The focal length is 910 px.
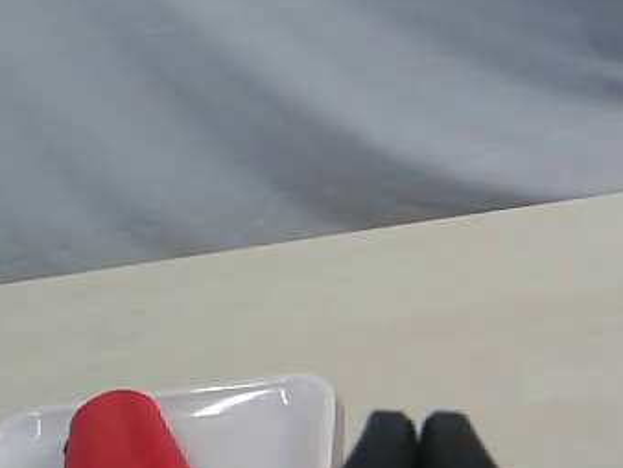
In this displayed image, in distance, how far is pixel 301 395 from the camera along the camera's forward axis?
499 millimetres

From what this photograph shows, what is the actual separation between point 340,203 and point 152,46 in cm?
20.4

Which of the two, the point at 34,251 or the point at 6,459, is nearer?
the point at 6,459

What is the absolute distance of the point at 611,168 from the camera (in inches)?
30.09

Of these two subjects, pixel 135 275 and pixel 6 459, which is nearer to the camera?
pixel 6 459

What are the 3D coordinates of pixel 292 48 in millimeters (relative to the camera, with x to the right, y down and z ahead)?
(-15, -148, 733)

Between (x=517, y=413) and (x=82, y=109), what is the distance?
0.465 m

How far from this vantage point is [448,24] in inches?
28.19

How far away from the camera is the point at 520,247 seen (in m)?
0.623

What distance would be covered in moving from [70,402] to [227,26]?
329 mm

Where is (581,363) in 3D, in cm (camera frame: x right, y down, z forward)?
(14.8, 7.1, 48.6)

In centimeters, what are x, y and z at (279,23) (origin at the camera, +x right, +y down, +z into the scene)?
(-2.5, -16.6, 72.3)

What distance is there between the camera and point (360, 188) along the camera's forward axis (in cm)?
79.4

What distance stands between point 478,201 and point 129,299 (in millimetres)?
310

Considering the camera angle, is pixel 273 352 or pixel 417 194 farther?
pixel 417 194

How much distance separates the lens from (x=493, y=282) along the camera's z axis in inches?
23.05

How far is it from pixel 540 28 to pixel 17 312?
45.1cm

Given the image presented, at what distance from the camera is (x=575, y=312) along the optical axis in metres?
0.535

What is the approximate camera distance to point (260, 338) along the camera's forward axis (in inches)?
22.77

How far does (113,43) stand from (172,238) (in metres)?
0.181

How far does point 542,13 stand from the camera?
708 millimetres
